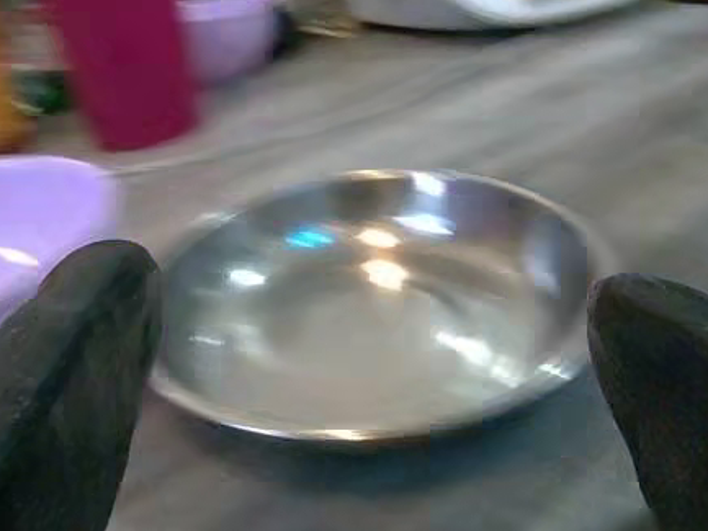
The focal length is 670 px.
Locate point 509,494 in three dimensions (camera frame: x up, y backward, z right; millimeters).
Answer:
(-58, -171, 39)

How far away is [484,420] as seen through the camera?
0.576 feet

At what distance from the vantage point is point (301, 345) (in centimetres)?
22.9

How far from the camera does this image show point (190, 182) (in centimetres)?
38.9

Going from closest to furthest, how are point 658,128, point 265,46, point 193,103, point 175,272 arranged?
point 175,272, point 658,128, point 193,103, point 265,46

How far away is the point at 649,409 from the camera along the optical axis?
0.278ft

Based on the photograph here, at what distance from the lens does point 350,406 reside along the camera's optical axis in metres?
0.202

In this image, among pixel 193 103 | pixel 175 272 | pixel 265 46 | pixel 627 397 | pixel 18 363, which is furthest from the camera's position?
pixel 265 46

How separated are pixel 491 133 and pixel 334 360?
228 millimetres

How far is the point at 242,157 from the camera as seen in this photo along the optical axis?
41.1cm

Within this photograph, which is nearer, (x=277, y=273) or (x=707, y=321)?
(x=707, y=321)

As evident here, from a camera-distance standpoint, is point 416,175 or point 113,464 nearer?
point 113,464

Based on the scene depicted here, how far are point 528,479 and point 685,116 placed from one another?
11.60 inches

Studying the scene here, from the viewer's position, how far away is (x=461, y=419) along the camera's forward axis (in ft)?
0.556

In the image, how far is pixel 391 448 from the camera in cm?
17.3

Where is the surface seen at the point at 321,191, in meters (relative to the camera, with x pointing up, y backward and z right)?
(0.031, -0.275, -0.014)

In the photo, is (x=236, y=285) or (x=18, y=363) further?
(x=236, y=285)

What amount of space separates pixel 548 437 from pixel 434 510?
0.131 ft

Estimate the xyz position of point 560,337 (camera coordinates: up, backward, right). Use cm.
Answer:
(-2.2, -20.6, 6.3)

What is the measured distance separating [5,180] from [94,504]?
214 mm

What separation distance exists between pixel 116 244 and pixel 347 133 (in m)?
0.345

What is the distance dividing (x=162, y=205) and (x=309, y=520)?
0.235m

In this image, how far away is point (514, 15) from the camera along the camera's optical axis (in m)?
0.567
